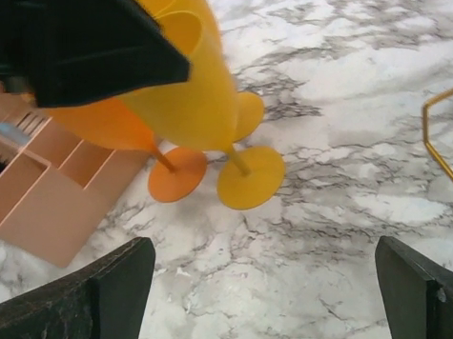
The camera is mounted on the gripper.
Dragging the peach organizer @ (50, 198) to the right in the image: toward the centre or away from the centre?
toward the centre
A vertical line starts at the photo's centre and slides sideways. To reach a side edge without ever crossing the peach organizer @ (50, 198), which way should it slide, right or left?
right
